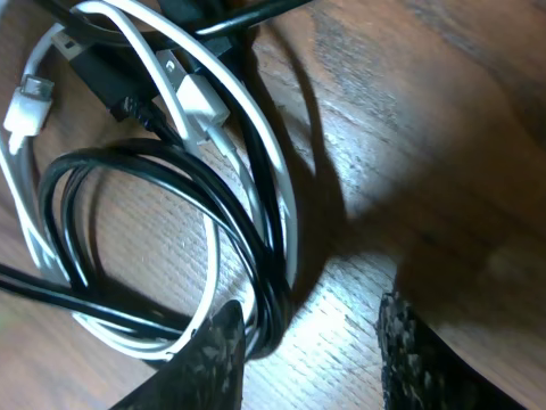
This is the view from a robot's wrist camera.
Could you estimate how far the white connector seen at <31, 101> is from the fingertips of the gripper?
0.12 metres, roughly.
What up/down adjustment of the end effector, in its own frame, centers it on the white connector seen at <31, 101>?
The gripper should go 0.05 metres up.
